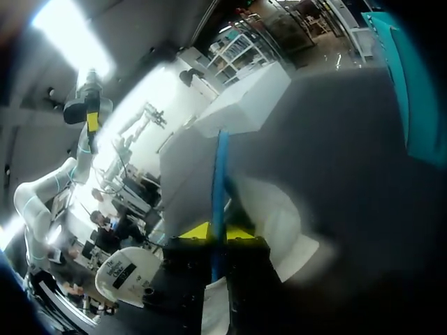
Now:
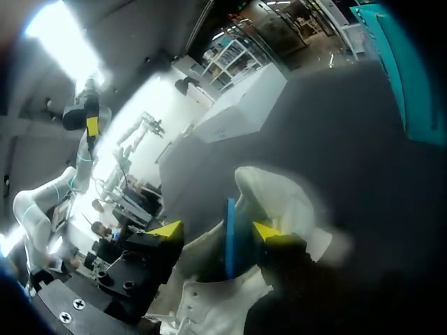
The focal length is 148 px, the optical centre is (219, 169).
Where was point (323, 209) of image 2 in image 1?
[312, 215]
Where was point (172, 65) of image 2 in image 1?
[178, 56]
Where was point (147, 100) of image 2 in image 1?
[150, 91]
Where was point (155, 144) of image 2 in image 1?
[156, 135]
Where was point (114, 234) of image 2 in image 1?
[113, 223]
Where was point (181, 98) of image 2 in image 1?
[184, 89]
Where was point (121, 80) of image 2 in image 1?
[125, 70]
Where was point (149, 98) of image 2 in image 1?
[153, 88]
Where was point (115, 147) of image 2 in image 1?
[116, 137]
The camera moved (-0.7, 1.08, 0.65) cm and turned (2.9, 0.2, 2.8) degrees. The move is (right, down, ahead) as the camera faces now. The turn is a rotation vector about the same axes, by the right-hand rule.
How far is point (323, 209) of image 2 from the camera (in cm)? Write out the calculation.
Same point in image 1: (312, 215)
Lens distortion: too large to triangulate
Estimated depth ≈ 14.2 cm
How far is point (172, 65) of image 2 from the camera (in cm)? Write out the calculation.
Same point in image 1: (178, 56)
Lens distortion: too large to triangulate
Estimated depth ≈ 394.1 cm
